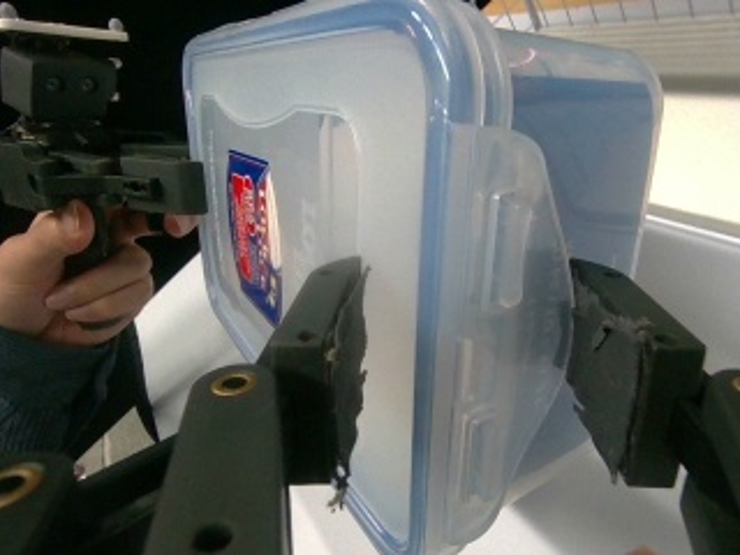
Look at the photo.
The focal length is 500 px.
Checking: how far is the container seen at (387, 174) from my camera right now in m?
0.095
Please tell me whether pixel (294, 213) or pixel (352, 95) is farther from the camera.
pixel (294, 213)
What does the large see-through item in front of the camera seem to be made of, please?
It seems to be made of clear plastic.
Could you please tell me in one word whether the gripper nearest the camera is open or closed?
Open
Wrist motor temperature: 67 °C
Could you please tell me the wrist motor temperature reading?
The wrist motor temperature is 67 °C.
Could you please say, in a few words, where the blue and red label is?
On the container's lid
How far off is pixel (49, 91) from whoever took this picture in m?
0.257
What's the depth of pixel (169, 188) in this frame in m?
0.220
